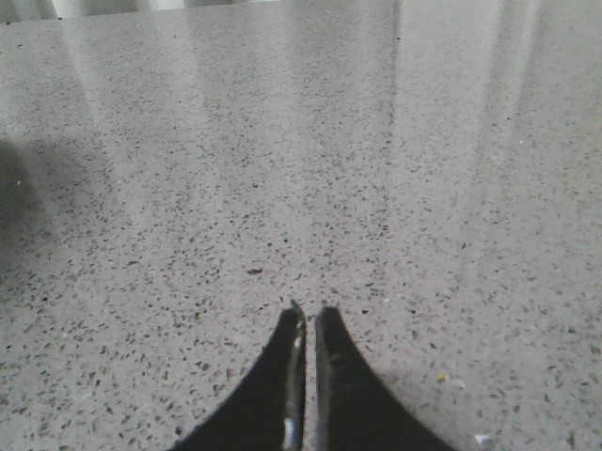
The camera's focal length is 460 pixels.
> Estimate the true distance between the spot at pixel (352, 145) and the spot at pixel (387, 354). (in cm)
Around 14.8 cm.
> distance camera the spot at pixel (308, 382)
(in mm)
Close to 90 mm.
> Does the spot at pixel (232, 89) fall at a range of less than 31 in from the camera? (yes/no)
Yes.
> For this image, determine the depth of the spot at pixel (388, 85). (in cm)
It's about 34.5 cm away.
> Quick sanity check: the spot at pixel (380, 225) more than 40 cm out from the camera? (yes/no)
No.
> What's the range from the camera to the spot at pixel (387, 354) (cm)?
That's 15.4 cm.
